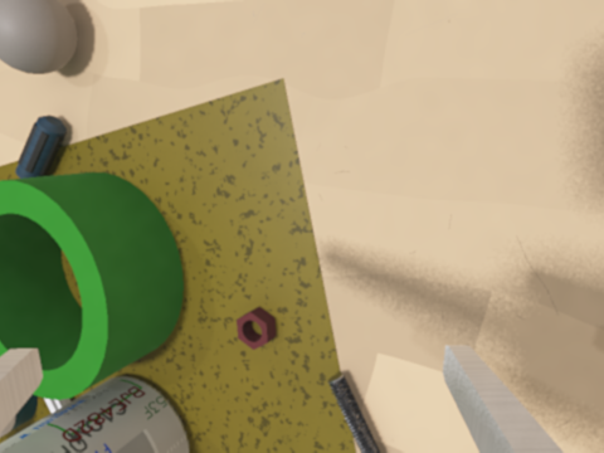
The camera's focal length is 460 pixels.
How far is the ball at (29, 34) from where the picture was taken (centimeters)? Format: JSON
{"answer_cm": 21}
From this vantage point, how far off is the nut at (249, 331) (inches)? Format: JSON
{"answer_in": 9}
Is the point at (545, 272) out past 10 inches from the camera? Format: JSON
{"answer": false}
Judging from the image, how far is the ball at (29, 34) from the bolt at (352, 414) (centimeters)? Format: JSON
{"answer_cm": 22}
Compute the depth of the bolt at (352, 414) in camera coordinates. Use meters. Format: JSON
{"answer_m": 0.19}
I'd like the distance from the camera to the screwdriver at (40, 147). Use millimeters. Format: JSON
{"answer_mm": 243}
